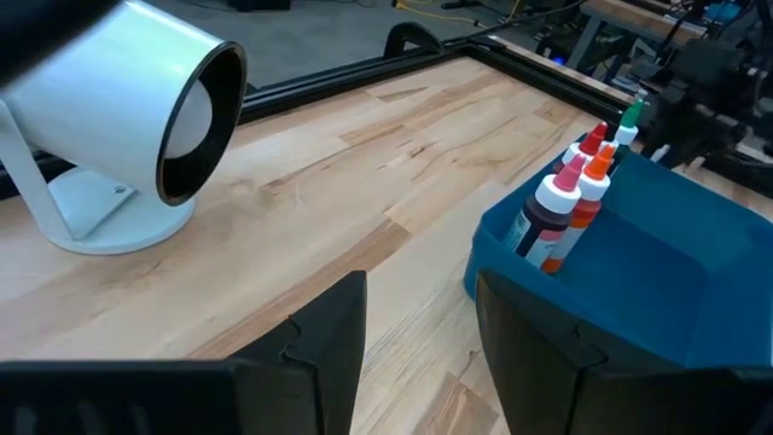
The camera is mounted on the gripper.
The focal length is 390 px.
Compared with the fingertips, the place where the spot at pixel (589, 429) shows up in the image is lower.
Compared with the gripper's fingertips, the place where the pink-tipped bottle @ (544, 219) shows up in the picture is higher.
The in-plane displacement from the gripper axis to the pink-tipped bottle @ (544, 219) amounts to 9.7 cm to the right and 3.6 cm down.
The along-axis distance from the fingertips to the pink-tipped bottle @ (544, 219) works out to 15.9 cm.
